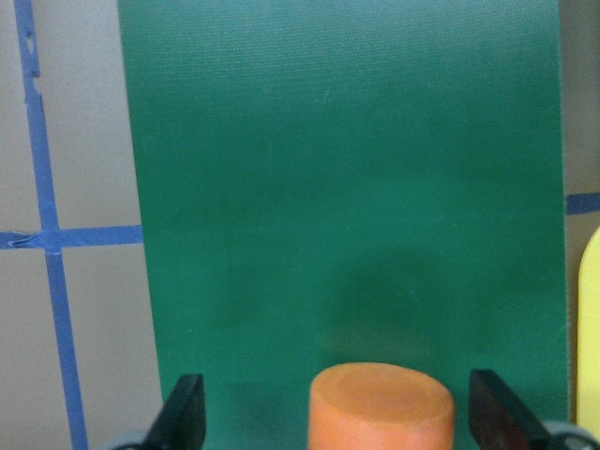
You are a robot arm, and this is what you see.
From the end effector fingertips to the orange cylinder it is 2.8 cm.
